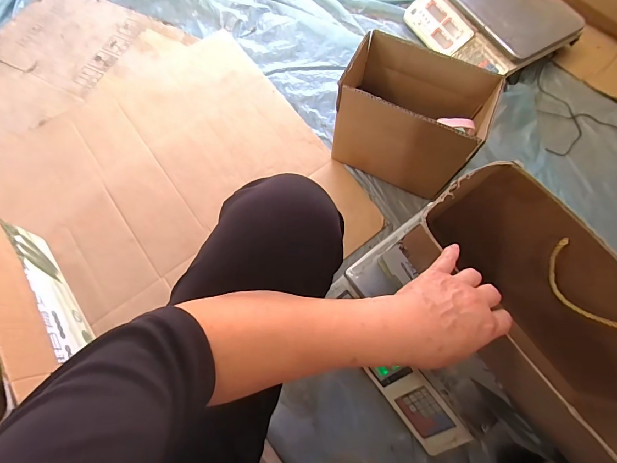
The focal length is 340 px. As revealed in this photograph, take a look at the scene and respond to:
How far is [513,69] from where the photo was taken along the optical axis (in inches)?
32.65

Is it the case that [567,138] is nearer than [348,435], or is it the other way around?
[348,435]

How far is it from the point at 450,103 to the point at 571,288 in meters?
0.39

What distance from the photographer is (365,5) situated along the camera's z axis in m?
0.95

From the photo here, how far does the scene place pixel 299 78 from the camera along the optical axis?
89.2cm

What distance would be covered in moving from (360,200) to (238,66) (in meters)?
0.50

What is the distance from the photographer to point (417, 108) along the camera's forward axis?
2.332ft

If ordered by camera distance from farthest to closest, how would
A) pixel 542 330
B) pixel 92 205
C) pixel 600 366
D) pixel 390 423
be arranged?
1. pixel 92 205
2. pixel 390 423
3. pixel 542 330
4. pixel 600 366

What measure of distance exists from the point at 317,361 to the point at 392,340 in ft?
0.20

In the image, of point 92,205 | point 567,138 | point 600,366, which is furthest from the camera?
point 567,138

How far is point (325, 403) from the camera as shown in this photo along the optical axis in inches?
26.87

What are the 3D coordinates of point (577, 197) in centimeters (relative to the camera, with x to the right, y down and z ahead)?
(63.5, -8.5, 82.1)

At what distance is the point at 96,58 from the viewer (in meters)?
0.90

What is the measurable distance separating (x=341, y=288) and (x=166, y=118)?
1.964 feet

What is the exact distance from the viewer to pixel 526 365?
36.0cm

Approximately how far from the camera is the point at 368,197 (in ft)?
2.58

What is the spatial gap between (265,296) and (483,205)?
38.4 centimetres

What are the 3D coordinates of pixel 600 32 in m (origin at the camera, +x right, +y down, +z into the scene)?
(0.822, -0.562, 0.936)

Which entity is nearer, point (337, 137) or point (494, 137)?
point (337, 137)

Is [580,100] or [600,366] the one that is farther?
[580,100]

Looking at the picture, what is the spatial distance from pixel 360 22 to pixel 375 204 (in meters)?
0.56

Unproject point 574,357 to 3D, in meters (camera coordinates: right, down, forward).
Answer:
(0.408, 0.190, 0.554)

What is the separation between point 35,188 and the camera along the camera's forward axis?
0.79 meters
